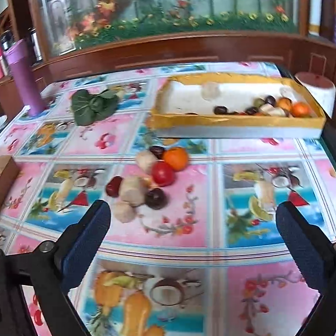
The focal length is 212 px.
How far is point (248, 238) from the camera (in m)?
0.208
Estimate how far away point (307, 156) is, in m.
0.294
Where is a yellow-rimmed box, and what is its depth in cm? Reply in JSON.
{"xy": [237, 121], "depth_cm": 30.9}
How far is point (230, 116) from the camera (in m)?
0.305
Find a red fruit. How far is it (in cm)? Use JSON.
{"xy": [163, 173], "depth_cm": 26.4}
